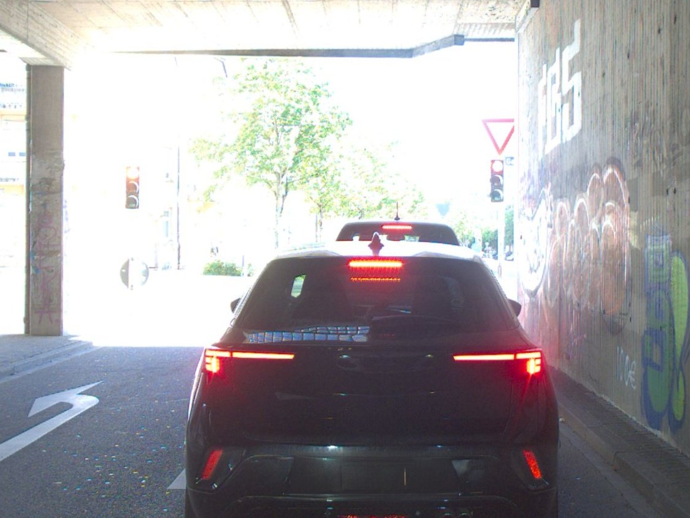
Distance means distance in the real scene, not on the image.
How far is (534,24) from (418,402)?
10907 mm

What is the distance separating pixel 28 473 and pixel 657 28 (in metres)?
5.68

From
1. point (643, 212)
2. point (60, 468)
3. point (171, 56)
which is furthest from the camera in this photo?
point (171, 56)

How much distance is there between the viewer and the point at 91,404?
31.8 feet

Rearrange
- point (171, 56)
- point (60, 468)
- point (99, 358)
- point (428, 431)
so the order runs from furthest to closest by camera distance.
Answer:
point (171, 56) → point (99, 358) → point (60, 468) → point (428, 431)

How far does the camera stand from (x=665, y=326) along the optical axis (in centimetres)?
756

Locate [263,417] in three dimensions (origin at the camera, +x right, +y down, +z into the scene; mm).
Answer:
(-352, 656, 4348)

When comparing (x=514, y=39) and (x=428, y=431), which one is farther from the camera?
(x=514, y=39)

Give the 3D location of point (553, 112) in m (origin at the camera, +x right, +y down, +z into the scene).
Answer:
(2.67, -1.80, 12.48)

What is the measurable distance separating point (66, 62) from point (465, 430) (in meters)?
13.0

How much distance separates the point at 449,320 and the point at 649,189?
13.8 feet

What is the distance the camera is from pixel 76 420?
8.85m

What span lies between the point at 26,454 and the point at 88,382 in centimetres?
406

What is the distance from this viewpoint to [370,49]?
17570mm

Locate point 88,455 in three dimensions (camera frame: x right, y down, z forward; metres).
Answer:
(-1.86, 1.37, 7.39)

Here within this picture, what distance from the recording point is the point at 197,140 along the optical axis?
2217 inches

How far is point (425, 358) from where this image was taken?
427 centimetres

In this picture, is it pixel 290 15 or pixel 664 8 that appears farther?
pixel 290 15

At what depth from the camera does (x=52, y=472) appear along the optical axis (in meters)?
6.83

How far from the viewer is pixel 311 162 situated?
60.6 metres

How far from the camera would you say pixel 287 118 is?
54.3m

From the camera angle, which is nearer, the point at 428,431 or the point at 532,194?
the point at 428,431

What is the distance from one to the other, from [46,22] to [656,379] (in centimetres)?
1063
